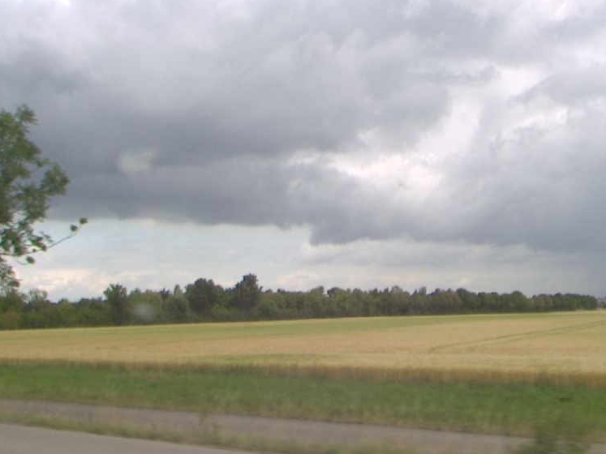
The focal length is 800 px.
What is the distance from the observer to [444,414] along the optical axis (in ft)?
52.3

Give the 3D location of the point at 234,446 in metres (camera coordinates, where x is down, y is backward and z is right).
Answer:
(2.74, -10.11, -0.89)

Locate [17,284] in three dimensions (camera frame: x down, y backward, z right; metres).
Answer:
(1.12, -16.02, -5.66)

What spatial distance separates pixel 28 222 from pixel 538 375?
13361 millimetres

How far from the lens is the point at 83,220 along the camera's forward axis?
1625cm

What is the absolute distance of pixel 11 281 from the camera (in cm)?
1595

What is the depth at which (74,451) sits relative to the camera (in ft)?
31.9

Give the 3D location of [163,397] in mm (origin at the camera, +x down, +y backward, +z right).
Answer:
(4206, -20131, -3544)

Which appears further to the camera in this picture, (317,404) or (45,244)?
(317,404)

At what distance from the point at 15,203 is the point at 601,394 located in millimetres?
13103

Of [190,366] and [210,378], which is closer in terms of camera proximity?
[210,378]

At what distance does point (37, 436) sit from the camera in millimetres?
10970

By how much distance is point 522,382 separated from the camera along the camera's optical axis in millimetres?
20479

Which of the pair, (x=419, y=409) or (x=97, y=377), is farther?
(x=97, y=377)

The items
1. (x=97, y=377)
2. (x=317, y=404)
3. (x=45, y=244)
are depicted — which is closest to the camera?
(x=45, y=244)

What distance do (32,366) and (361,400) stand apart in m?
17.2

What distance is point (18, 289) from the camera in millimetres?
16071

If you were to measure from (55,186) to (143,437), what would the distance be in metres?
6.23

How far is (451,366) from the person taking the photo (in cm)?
2252

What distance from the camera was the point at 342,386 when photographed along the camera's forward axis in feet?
72.2

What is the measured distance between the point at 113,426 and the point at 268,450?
3.30 meters

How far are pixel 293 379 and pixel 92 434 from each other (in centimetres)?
1288

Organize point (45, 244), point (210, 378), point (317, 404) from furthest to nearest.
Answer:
1. point (210, 378)
2. point (317, 404)
3. point (45, 244)
